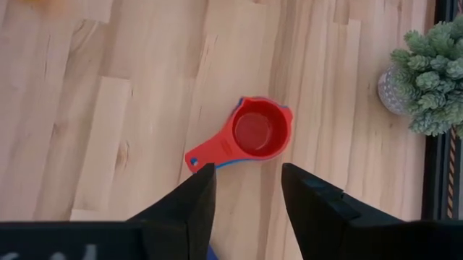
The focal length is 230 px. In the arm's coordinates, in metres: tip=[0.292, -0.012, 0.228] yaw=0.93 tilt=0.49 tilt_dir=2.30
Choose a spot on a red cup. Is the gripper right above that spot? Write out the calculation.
Red cup: pixel (251, 138)
Spot straight below the gripper: (219, 163)
Gap right in the image ≈ 0.046 m
Gap up in the image ≈ 0.037 m
Image right, in the arm's axes = (cos(yaw), sin(yaw)) = (cos(0.93), sin(0.93)) = (0.598, 0.802)
Image up, in the arm's axes = (-sin(yaw), cos(yaw)) = (-0.802, 0.598)
Move = gap right * image right + gap up * image up = 0.046 * (0.598, 0.802) + 0.037 * (-0.802, 0.598) = (-0.002, 0.059) m
Target = tip + move = (0.292, -0.012) + (-0.002, 0.059) = (0.290, 0.047) m
Distance to move = sqrt((-0.002)^2 + 0.059^2) = 0.059 m
Lined up (within 0.02 m)? 0.059 >= 0.02, so no
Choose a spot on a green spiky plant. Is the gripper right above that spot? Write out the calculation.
Green spiky plant: pixel (428, 75)
Spot straight below the gripper: (219, 163)
Gap right in the image ≈ 0.237 m
Gap up in the image ≈ 0.105 m
Image right, in the arm's axes = (cos(yaw), sin(yaw)) = (cos(0.93), sin(0.93)) = (0.598, 0.802)
Image up, in the arm's axes = (-sin(yaw), cos(yaw)) = (-0.802, 0.598)
Move = gap right * image right + gap up * image up = 0.237 * (0.598, 0.802) + 0.105 * (-0.802, 0.598) = (0.058, 0.253) m
Target = tip + move = (0.292, -0.012) + (0.058, 0.253) = (0.350, 0.241) m
Distance to move = sqrt(0.058^2 + 0.253^2) = 0.260 m
Lined up (within 0.02 m)? 0.260 >= 0.02, so no
